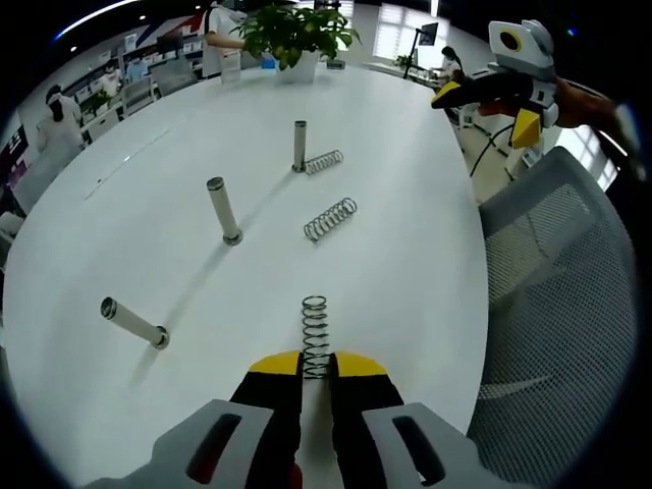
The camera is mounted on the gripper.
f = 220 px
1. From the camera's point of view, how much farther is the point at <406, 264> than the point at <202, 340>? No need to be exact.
Around 5 centimetres.
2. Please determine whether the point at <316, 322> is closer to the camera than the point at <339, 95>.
Yes.
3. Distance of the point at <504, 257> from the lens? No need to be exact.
Around 19 centimetres.
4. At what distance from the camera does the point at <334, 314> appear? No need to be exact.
Around 14 centimetres.
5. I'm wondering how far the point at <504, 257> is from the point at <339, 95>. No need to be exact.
Around 54 centimetres.
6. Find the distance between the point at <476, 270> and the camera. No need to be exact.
Around 17 centimetres.
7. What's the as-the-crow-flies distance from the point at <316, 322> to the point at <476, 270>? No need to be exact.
Around 16 centimetres.
